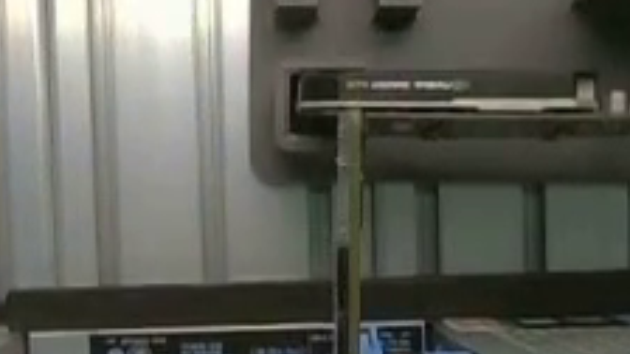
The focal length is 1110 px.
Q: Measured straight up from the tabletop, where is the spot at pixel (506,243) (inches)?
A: ~0 in
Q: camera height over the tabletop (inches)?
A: ~16 in
